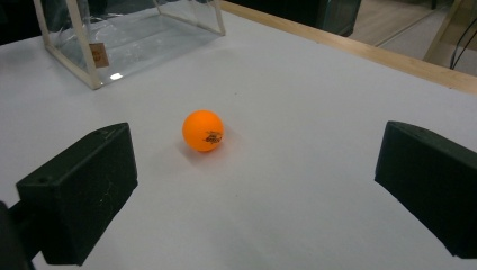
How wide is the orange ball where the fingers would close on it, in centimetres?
Somewhere near 3.8 cm.
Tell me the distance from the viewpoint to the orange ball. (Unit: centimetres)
Its depth is about 22.5 cm.
